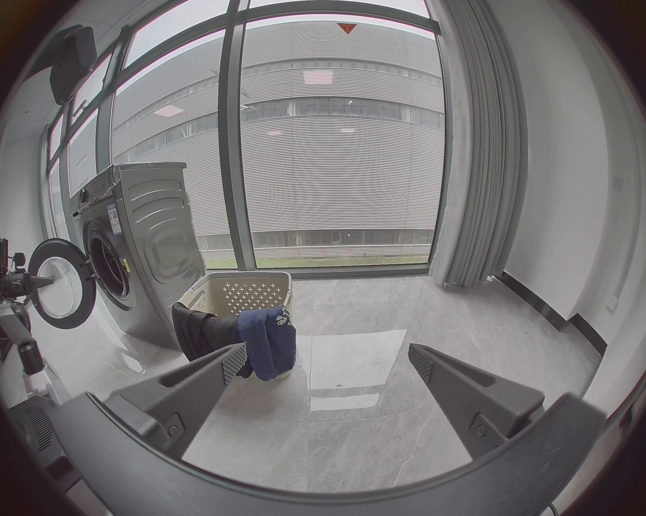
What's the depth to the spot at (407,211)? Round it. Approx. 47 inches.
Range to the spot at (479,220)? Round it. Approx. 35 inches.
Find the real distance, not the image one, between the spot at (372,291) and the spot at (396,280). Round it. Approx. 10 inches.
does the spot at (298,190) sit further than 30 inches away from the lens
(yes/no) Yes.
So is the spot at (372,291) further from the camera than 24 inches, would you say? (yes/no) Yes.
